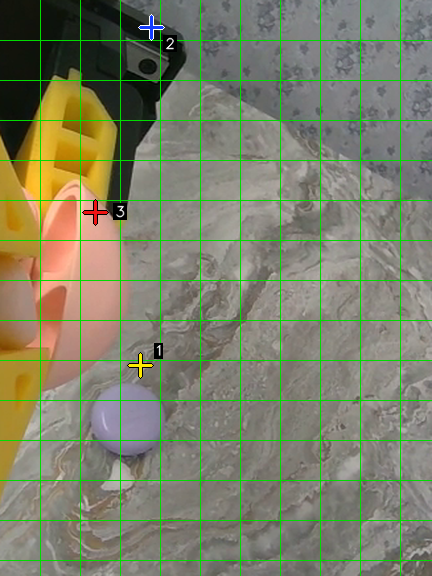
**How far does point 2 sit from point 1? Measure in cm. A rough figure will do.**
Estimated: 27 cm.

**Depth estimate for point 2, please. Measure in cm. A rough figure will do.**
Roughly 16 cm from the viewpoint.

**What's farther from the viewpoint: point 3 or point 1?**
I'd go with point 1.

